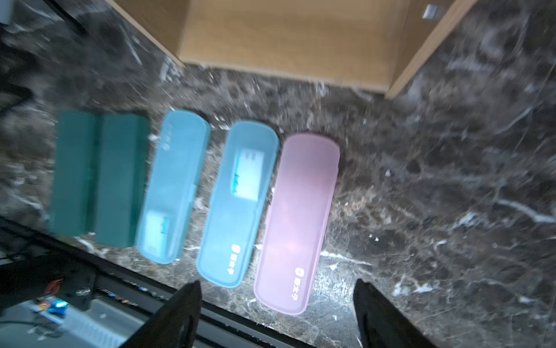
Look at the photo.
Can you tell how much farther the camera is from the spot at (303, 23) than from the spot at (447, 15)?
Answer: 12.5 cm.
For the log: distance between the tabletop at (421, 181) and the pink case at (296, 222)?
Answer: 16.2 cm.
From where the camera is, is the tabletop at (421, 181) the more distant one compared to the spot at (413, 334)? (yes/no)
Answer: Yes.
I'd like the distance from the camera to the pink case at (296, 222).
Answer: 26.9 cm.
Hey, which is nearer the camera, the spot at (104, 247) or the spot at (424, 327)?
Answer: The spot at (424, 327).
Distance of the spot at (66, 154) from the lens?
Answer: 34.2 cm.
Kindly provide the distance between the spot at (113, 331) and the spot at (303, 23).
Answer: 54.0 cm.
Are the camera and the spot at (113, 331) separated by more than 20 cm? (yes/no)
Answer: Yes.
